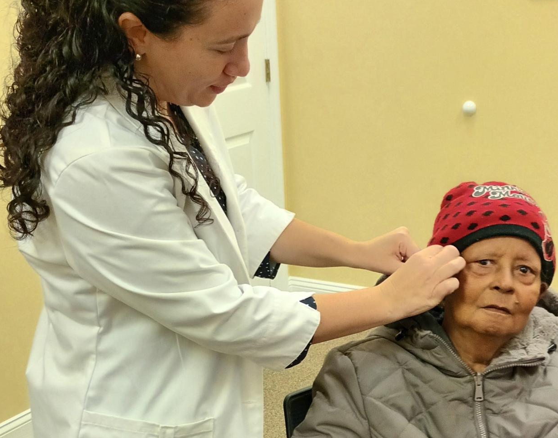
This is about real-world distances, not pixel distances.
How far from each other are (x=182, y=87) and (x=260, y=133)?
1.83 meters

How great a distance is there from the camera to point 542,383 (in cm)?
126

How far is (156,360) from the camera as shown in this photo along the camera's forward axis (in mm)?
1101

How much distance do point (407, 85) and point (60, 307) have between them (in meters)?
1.83

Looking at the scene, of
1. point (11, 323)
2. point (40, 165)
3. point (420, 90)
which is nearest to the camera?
point (40, 165)

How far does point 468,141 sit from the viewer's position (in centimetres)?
252

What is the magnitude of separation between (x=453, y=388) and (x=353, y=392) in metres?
0.19

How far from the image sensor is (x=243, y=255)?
4.16 feet

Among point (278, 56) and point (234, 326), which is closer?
point (234, 326)

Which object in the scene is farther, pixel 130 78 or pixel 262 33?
pixel 262 33

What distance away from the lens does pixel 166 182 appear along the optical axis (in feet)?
3.34

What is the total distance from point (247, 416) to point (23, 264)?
120 centimetres

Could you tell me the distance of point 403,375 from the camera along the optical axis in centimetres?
131

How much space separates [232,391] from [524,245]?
0.62m

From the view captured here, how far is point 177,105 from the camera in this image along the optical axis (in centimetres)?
114

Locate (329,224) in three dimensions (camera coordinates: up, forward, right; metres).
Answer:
(-0.02, 2.96, 0.23)

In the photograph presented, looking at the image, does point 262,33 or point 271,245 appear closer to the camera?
point 271,245

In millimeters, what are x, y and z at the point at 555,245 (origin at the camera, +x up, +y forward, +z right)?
(-100, 2509, 1050)

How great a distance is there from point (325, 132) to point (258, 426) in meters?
1.78

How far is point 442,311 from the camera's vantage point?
1.44 meters

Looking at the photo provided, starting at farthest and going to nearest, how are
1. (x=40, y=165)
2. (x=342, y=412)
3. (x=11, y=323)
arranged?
(x=11, y=323)
(x=342, y=412)
(x=40, y=165)

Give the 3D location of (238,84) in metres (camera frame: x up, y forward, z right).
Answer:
(0.55, 2.68, -0.17)

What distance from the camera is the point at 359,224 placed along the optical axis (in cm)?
288
